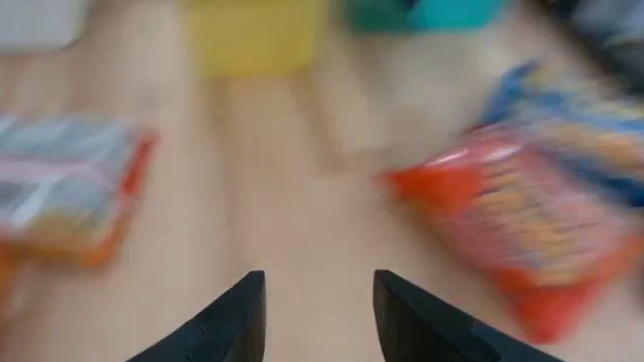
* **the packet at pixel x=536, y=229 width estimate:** 120 mm.
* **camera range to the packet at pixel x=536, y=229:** 237 mm.
